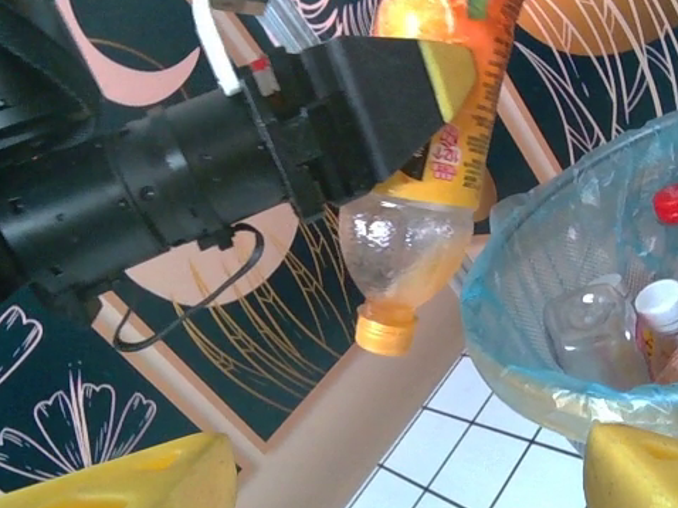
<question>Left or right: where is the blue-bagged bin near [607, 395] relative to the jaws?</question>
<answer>right</answer>
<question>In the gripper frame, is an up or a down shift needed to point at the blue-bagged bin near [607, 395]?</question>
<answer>down</answer>
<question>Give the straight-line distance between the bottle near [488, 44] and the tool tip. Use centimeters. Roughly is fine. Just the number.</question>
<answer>21</answer>
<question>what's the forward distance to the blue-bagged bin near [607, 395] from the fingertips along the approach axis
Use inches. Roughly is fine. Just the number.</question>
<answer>5</answer>
